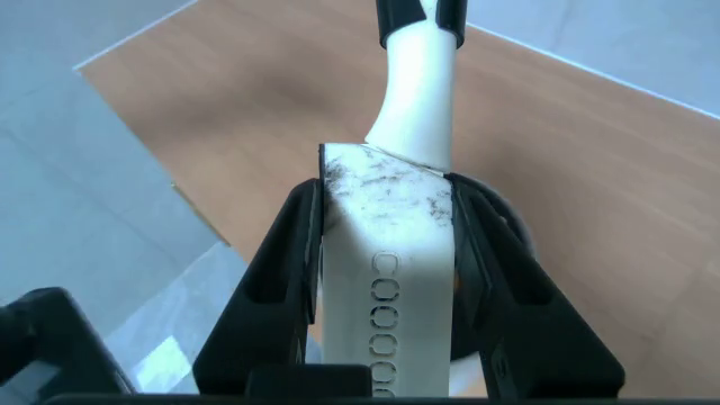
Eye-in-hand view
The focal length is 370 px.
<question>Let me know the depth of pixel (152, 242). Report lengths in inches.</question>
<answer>approximately 48.6 in</answer>
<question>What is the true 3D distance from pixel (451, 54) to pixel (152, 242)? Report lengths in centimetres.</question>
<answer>approximately 133.8 cm</answer>
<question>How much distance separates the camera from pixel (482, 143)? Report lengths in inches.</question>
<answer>approximately 22.9 in</answer>
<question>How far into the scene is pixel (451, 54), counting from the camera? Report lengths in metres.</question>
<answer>approximately 0.131 m</answer>
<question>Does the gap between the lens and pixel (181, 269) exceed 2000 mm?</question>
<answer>nope</answer>
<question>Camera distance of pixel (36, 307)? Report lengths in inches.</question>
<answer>approximately 17.1 in</answer>
